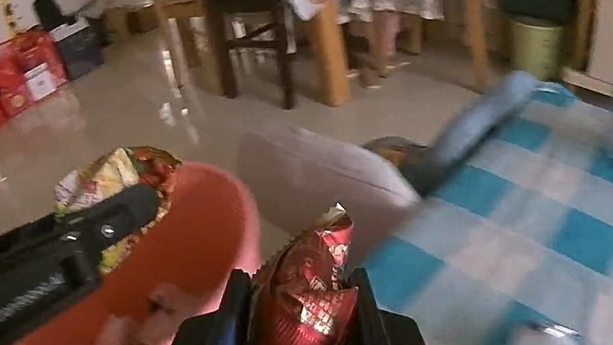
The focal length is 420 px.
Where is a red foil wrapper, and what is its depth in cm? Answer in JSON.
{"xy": [301, 339], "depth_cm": 9.2}
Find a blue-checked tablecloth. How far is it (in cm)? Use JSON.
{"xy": [605, 258], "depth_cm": 24.8}
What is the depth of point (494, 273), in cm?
26.4
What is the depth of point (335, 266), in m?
0.110
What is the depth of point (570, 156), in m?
0.348
